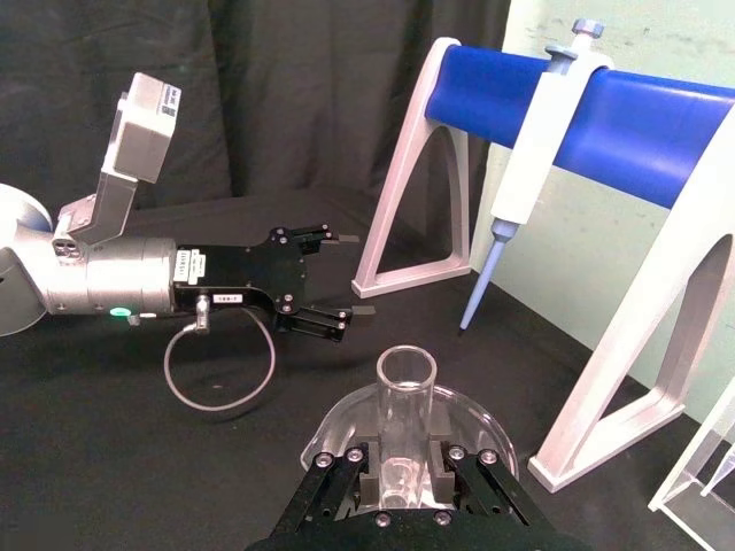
Is the distance from the camera to point x=611, y=46 greater than the distance to point x=473, y=116?
yes

Give me the range from the camera to point x=567, y=134. Use centimeters.
31.6cm

I'm wondering how far point x=473, y=116 is from point x=21, y=301. Use centimeters.
37.2cm

Check whether the distance from the camera to point x=315, y=29 is below 30cm.
no

quick q: point x=21, y=301 under 13cm from the cam?
no

